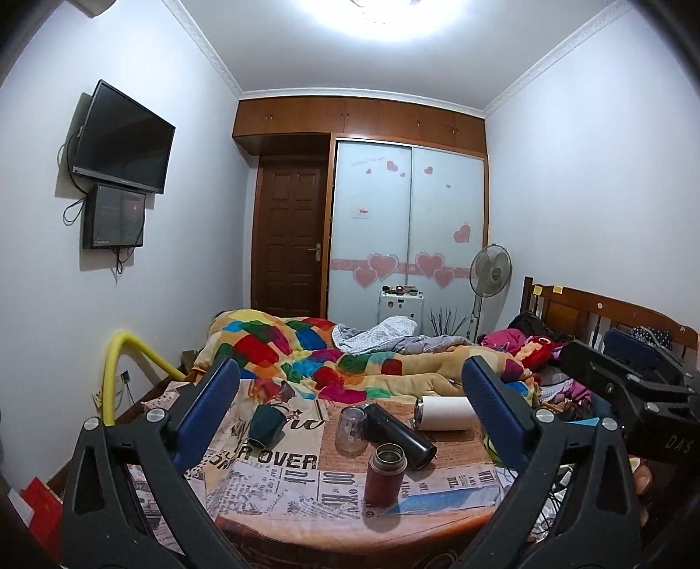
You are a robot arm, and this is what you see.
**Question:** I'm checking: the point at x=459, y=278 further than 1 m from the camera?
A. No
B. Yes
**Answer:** B

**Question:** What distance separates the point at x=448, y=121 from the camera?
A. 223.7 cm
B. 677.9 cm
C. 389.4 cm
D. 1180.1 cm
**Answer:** A

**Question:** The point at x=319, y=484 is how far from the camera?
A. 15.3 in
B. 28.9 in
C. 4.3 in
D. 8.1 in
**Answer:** A

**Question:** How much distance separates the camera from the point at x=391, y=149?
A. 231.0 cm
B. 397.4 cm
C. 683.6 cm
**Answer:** A

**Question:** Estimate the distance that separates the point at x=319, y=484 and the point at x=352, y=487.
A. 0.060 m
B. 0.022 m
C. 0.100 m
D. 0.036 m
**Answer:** A

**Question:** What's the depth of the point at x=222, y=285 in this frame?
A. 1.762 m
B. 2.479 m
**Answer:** B

